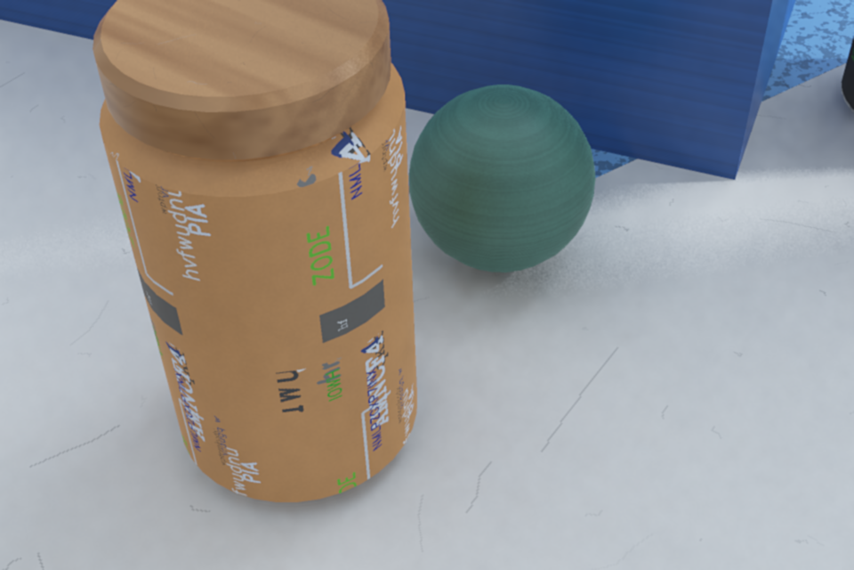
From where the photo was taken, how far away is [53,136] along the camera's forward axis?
41.7 centimetres

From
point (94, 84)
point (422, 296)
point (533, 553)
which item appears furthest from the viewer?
point (94, 84)

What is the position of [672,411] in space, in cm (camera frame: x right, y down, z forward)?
(6.8, 3.5, 31.6)

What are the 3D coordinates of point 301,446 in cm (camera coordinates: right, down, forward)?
(-3.0, 3.9, 27.4)

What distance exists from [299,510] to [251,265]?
0.288ft

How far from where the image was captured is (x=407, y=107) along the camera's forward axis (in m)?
0.424

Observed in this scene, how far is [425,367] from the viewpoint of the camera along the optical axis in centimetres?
33.0

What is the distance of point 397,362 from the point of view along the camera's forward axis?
27.8 centimetres

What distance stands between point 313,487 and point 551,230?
102 mm

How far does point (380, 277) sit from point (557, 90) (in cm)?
16.4

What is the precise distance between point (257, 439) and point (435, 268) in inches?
4.21

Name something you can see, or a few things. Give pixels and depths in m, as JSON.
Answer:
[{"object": "ball", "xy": [502, 178], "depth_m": 0.319}]

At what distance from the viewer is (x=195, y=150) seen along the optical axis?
217 millimetres

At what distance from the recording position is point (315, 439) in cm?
27.4

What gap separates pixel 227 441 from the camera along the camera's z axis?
277 millimetres

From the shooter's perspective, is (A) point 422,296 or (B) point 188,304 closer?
(B) point 188,304

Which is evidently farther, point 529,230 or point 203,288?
point 529,230

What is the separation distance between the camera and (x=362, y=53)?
22.1 centimetres
